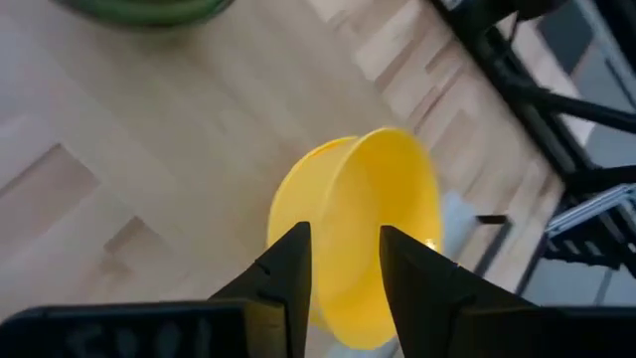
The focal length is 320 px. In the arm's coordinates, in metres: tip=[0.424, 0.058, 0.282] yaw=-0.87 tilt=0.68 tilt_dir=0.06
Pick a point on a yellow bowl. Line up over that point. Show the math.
Yellow bowl: at (363, 234)
Going straight down, the gripper lands at: (258, 239)
Gap right in the image ≈ 0.070 m
Gap up in the image ≈ 0.004 m
Image right, in the arm's axes = (cos(yaw), sin(yaw)) = (cos(-0.87), sin(-0.87)) = (0.645, -0.764)
Image up, in the arm's axes = (-sin(yaw), cos(yaw)) = (0.764, 0.645)
Move = gap right × image right + gap up × image up = 0.070 × (0.645, -0.764) + 0.004 × (0.764, 0.645) = (0.048, -0.051) m
Target = tip + move = (0.424, 0.058) + (0.048, -0.051) = (0.472, 0.007) m
Distance to move = √(0.048² + (-0.051)²) = 0.070 m
Lined up to begin with (within 0.02 m)? 0.070 ≥ 0.02, so no
